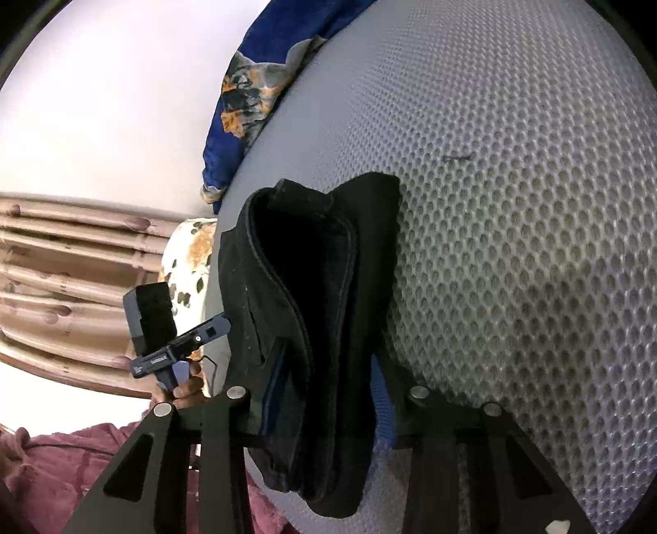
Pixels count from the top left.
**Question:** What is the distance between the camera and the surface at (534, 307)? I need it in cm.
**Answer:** 6.1 centimeters

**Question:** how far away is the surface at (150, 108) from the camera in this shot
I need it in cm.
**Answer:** 43.8 centimeters

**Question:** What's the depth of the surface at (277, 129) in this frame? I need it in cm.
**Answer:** 35.0 centimeters

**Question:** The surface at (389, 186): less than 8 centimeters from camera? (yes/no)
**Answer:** No

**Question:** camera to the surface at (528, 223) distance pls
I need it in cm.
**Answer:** 6.6 centimeters

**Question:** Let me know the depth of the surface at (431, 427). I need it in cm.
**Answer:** 6.0 centimeters

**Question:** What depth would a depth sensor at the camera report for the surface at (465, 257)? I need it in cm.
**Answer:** 8.9 centimeters

